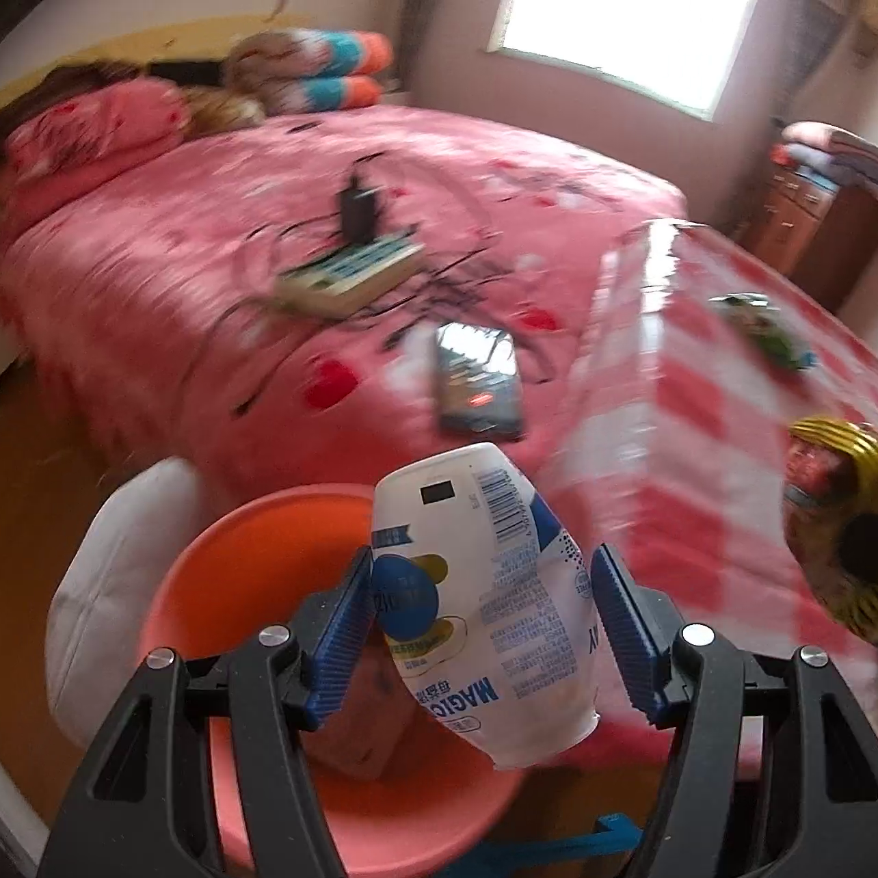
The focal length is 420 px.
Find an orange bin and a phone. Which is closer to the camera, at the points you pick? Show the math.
Orange bin: at (247, 589), depth ≈ 22.1 cm
Phone: at (478, 383), depth ≈ 34.1 cm
Compare the depths: 22.1 < 34.1
Answer: orange bin
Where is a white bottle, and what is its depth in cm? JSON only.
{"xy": [487, 602], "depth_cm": 9.7}
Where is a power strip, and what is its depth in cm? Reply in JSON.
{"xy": [350, 273], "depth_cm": 37.9}
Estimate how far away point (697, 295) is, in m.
0.34
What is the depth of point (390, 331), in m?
0.37
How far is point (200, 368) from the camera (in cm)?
32.5
